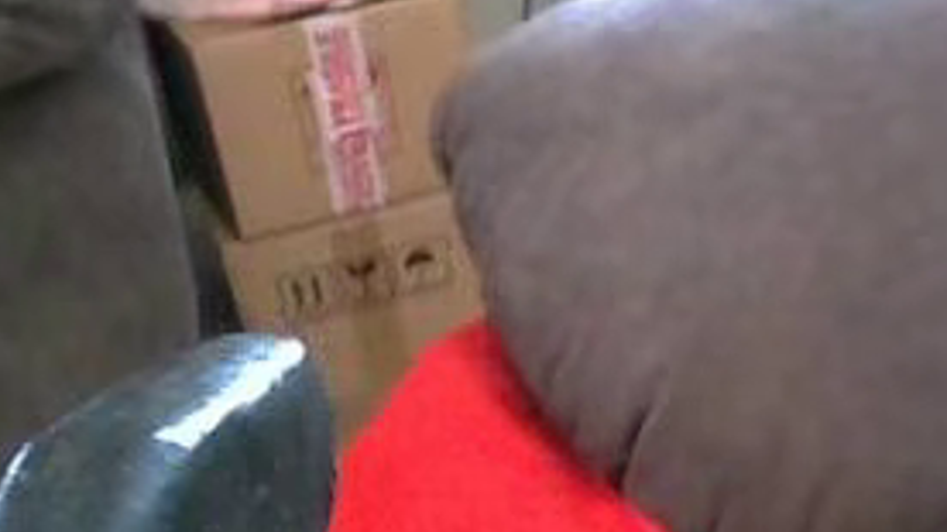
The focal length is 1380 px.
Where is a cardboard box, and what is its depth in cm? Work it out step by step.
Pixel: (317, 104)
Endpoints: (317, 16), (354, 212)
Span in the image = sqrt((354 - 317)^2 + (212 - 16)^2) = 199 px
Real span: about 16.3 cm
Distance from the camera = focal length * real span / span in the image = 1380 * 16.3 / 199 = 113.0 cm
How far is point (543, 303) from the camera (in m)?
0.447
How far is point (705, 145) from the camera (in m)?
0.433
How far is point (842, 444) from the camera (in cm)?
41.0
